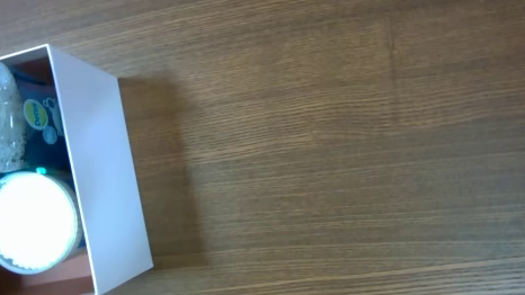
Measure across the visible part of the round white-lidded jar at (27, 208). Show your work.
True size ≈ 7.9 cm
Edge pixels: (20, 173), (40, 271)
Apparent size = √((40 - 20)² + (271 - 173)²) = 100 px
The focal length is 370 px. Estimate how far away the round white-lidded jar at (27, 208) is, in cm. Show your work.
Distance = focal length × true size / apparent size = 370 × 7.9 / 100 = 29.2 cm
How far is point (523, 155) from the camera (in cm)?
30.6
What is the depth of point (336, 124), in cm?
32.8
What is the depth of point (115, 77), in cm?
35.4
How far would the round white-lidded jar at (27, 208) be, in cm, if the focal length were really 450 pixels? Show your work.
Distance = focal length × true size / apparent size = 450 × 7.9 / 100 = 35.5 cm
